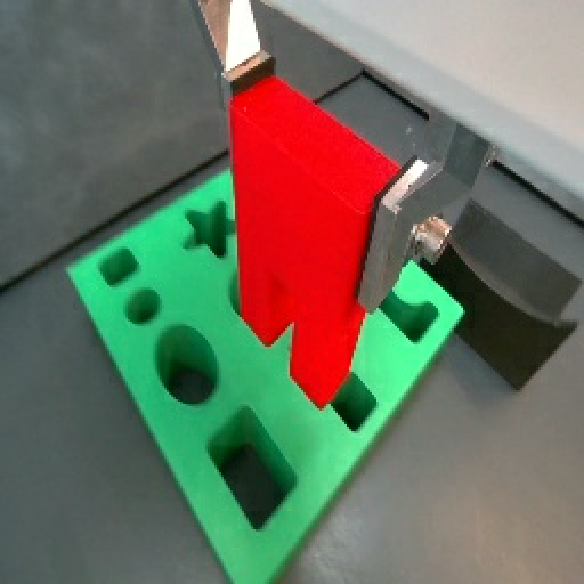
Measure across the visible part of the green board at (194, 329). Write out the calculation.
Actual span ≈ 23.7 cm
Edges: (91, 256), (364, 451)
Apparent span = √((364 - 91)² + (451 - 256)²) = 335 px
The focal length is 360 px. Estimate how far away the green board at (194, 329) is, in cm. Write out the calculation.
Distance = focal length · actual span / apparent span = 360 · 23.7 / 335 = 25.5 cm
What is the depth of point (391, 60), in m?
0.073
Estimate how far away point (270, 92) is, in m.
0.136
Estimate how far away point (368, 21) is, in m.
0.073
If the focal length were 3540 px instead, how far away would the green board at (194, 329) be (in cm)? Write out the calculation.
Distance = focal length · actual span / apparent span = 3540 · 23.7 / 335 = 250.4 cm
